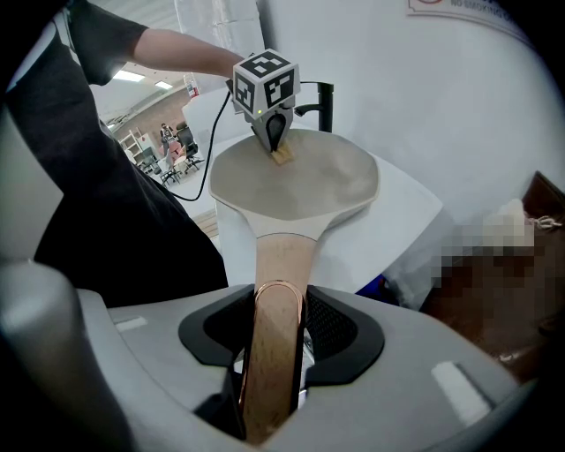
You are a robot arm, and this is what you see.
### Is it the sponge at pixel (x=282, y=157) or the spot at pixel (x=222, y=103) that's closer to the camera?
The sponge at pixel (x=282, y=157)

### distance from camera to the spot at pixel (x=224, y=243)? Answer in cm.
19.7 cm

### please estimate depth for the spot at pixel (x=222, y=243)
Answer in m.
0.198 m

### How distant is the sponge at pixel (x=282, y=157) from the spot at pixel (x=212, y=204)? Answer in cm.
201.6 cm

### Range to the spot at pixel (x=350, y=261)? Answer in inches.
6.0 in

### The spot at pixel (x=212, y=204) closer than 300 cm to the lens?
Yep

